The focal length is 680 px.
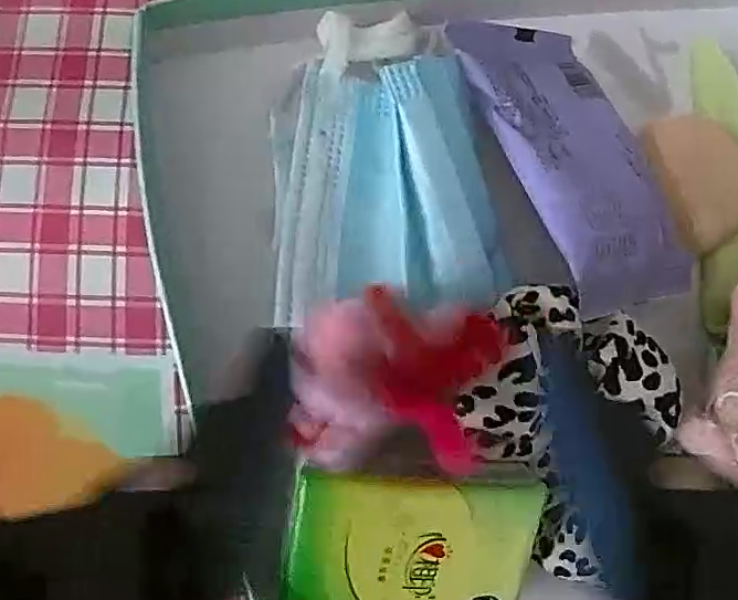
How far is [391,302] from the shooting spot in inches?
6.49

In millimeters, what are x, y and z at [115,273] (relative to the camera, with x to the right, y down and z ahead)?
(-73, -6, 186)

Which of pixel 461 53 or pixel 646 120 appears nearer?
pixel 461 53

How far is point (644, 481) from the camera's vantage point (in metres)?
0.088

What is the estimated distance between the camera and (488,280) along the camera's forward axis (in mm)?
185

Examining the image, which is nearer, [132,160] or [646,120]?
[132,160]

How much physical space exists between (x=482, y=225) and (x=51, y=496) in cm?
14.4

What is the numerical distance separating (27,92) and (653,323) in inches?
8.70

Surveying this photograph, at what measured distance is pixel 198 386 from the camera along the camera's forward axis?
0.591 feet

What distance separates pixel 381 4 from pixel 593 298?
11.0 centimetres

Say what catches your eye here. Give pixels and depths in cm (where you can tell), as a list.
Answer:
- leopard-print scrunchie (623,355): 17.3 cm
- beige puff (700,176): 21.4 cm
- purple packet (562,143): 19.5 cm
- pink-and-red fluffy hair tie (391,371)
- green tissue pack (408,548): 16.6 cm
- shallow box (154,120)

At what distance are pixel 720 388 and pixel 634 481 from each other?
0.115 meters

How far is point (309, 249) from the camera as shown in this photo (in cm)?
17.6

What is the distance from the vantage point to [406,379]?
158mm

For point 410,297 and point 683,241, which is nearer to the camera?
point 410,297

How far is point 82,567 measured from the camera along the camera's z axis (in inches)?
2.88

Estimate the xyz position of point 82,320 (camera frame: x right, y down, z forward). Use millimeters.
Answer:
(-81, 8, 182)

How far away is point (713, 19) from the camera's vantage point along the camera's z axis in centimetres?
25.7
